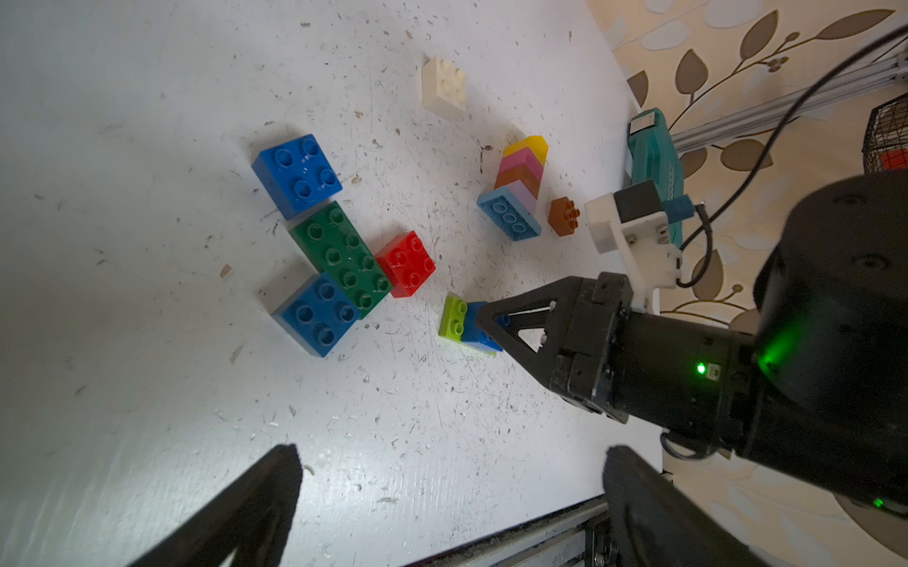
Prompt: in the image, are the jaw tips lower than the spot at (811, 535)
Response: No

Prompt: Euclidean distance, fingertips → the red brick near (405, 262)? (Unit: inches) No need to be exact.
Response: 5 inches

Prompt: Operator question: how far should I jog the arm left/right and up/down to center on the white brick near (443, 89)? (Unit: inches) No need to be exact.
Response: Left by 0 inches and up by 4 inches

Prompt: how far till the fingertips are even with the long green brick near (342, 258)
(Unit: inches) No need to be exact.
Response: 4 inches

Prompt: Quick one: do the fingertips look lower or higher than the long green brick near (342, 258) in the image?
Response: Lower

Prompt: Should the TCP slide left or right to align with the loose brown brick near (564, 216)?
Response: Right

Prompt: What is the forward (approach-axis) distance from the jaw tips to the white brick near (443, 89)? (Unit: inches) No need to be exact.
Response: 9 inches

